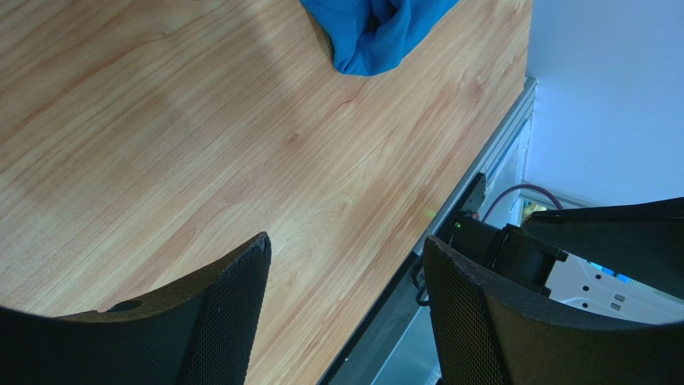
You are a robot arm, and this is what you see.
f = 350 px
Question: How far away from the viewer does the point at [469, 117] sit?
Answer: 44 cm

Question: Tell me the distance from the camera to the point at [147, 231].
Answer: 17 cm

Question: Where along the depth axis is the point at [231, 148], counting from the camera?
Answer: 19 cm

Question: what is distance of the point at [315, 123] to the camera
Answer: 24 cm

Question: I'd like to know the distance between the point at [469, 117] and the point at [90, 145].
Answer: 40 cm

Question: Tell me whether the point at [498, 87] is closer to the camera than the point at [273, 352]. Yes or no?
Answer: no

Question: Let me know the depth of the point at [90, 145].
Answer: 14 cm

